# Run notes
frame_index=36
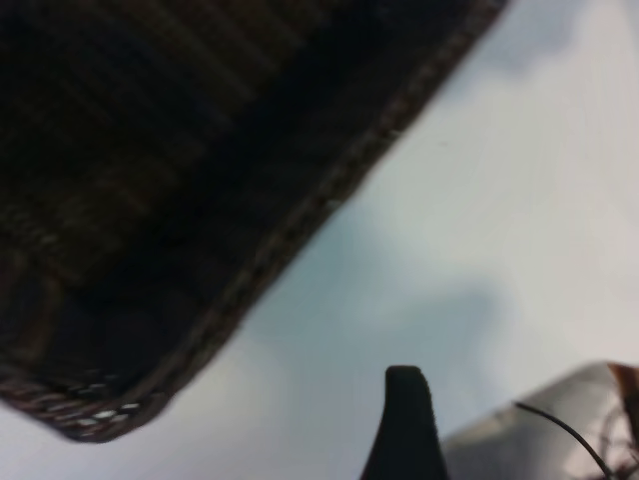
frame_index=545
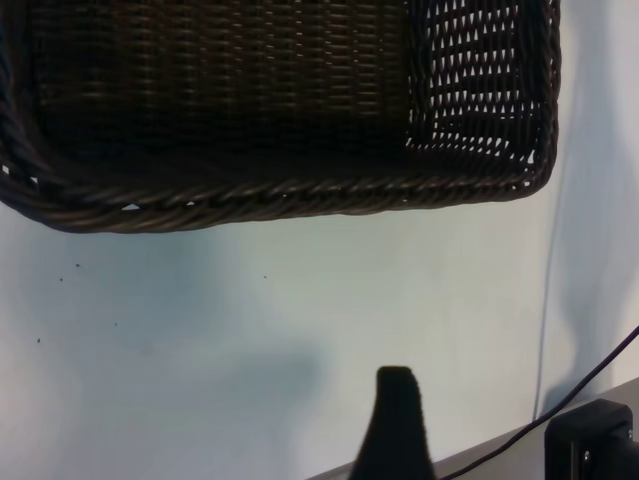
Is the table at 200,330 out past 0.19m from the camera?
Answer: Yes.
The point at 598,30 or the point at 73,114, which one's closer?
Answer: point at 73,114
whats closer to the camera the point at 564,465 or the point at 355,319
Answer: point at 355,319
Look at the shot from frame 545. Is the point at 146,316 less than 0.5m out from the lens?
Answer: Yes.
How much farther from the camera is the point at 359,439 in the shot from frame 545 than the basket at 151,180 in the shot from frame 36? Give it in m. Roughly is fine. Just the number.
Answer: 0.10
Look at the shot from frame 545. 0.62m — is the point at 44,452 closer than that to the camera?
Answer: Yes.
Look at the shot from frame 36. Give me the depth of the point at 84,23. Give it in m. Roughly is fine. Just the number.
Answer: 0.26
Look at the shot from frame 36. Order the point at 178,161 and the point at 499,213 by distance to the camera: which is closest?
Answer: point at 178,161
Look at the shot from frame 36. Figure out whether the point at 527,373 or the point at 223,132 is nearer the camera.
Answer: point at 223,132
